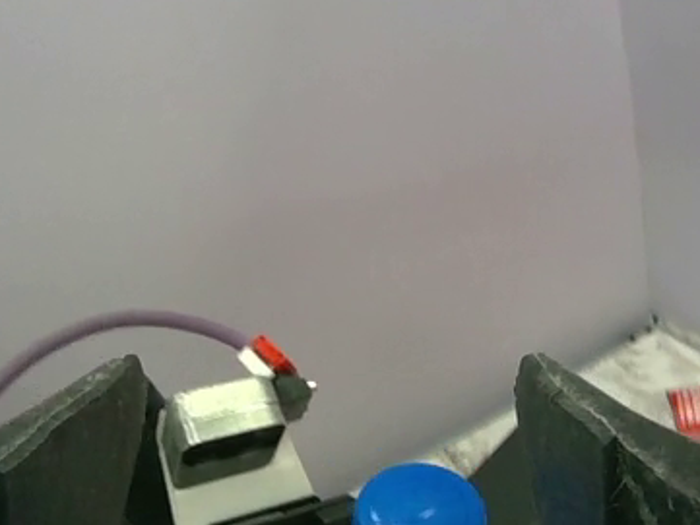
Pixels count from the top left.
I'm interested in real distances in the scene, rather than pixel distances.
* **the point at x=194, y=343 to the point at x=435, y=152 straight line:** 13.6 in
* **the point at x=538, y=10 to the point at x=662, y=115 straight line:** 8.3 in
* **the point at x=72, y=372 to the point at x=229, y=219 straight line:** 8.9 in
